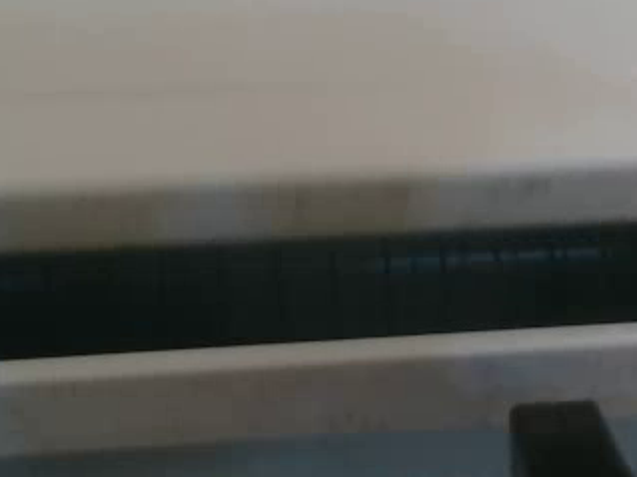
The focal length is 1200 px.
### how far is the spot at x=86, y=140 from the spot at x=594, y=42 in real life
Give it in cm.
~9.0 centimeters.

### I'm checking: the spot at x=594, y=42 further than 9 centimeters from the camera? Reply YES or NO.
YES.

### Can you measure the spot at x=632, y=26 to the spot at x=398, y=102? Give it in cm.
~4.7 centimeters.

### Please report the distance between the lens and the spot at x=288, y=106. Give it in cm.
~20.4 centimeters.

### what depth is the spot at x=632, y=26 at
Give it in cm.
~21.7 centimeters.

